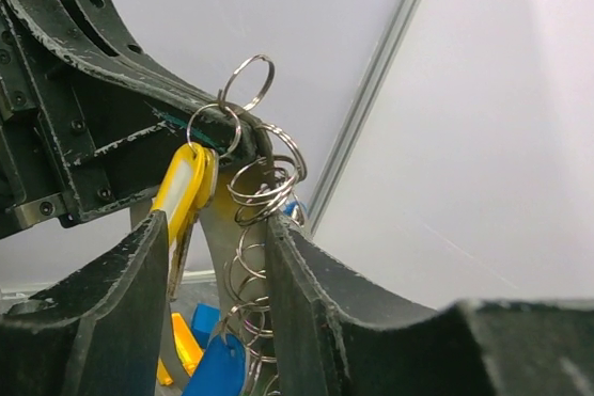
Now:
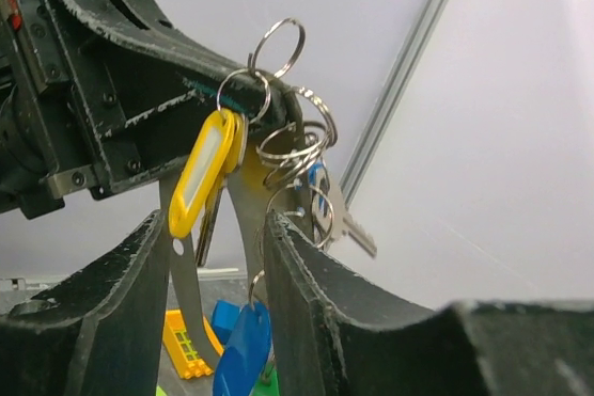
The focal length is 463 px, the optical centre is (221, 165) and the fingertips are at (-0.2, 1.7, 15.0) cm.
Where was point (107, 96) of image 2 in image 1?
[75, 123]
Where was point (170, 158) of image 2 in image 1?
[140, 188]
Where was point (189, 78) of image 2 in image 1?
[159, 109]
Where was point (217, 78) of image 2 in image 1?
[187, 110]
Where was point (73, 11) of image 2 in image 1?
[39, 37]
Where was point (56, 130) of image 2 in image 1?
[22, 156]
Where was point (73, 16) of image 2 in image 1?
[39, 43]
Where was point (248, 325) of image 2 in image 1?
[221, 357]
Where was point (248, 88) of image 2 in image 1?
[218, 121]
